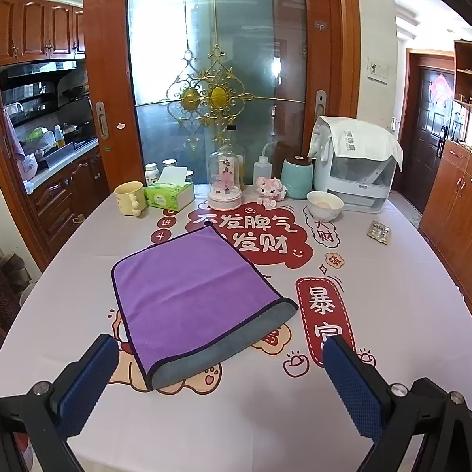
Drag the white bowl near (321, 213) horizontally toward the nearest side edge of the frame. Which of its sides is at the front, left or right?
right

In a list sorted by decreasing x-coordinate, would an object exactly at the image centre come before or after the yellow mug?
before

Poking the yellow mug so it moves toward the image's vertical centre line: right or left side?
left

